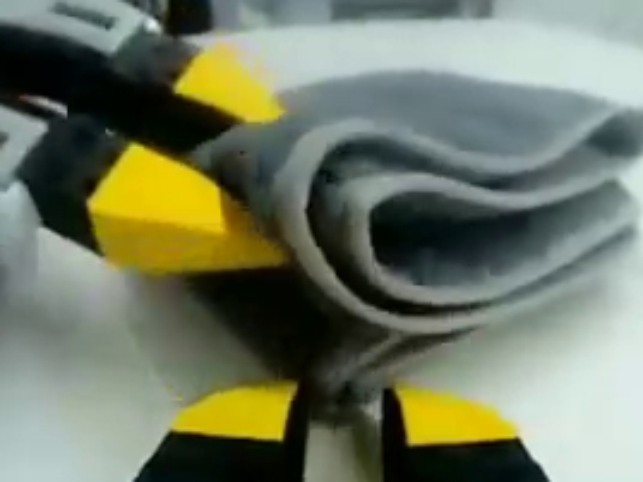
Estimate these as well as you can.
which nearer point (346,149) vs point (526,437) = point (346,149)
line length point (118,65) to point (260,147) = 2.2 in
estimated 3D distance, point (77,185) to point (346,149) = 2.3 in
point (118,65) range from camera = 5.0 in
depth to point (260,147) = 4.2 in
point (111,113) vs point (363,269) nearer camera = point (363,269)
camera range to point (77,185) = 4.1 in
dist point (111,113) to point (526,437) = 5.9 in
